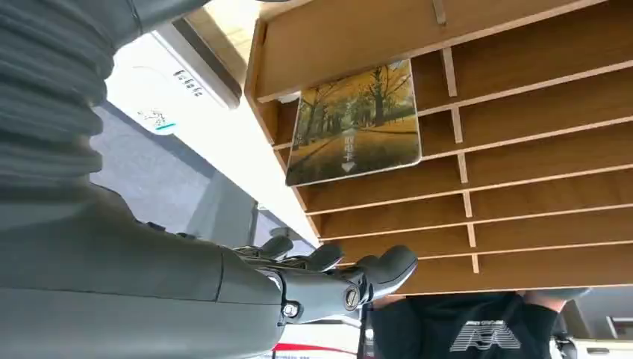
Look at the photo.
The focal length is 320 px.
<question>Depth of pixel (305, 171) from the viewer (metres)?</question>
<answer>0.13 metres.</answer>
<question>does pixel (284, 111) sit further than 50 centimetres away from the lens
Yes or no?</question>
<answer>No.</answer>
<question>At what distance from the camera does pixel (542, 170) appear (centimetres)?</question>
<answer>17 centimetres.</answer>
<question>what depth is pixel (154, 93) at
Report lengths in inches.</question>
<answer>9 inches.</answer>
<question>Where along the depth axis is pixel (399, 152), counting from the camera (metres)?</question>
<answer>0.12 metres.</answer>
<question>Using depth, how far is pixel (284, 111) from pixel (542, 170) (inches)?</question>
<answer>6 inches.</answer>
